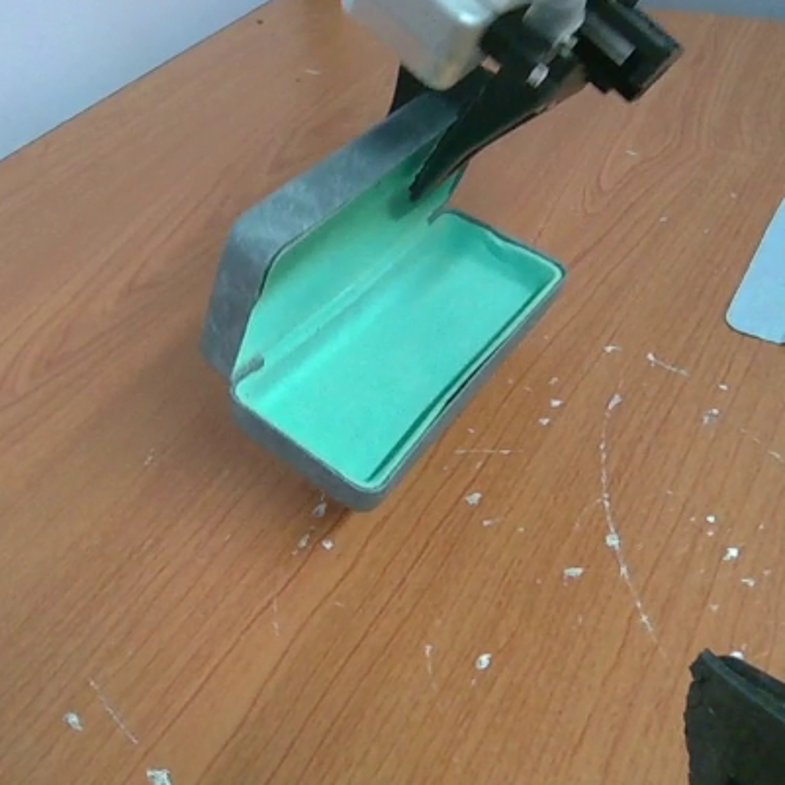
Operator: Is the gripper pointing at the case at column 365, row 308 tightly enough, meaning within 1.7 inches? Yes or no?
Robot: Yes
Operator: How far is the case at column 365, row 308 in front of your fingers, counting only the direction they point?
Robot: 24.9 centimeters
